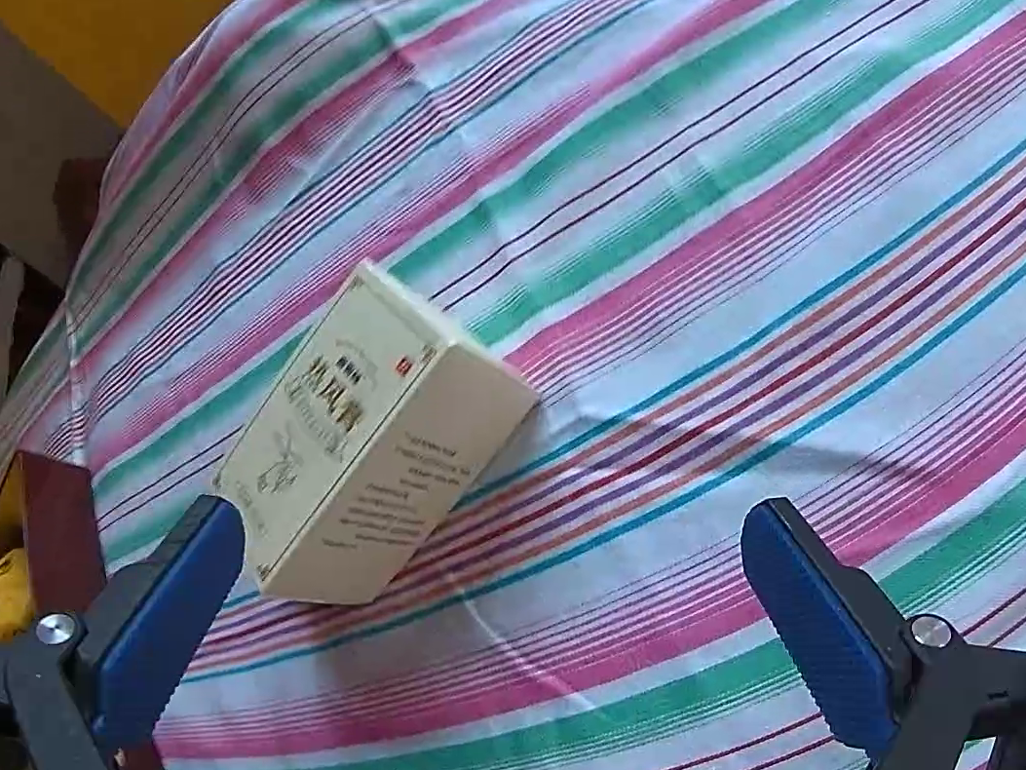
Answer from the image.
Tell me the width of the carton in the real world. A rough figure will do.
7 cm
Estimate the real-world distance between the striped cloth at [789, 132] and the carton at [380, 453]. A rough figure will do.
16 cm
